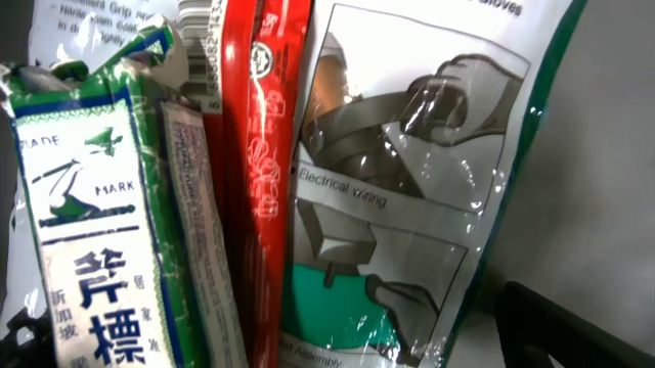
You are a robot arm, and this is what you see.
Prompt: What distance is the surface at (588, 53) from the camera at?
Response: 83 millimeters

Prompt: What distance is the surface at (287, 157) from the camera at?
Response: 81 millimeters

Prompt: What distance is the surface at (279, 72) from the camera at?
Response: 77 millimeters

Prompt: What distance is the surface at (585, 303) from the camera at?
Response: 94 millimeters

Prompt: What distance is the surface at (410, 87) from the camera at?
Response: 78 millimeters

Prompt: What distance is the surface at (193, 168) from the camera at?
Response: 71 millimeters

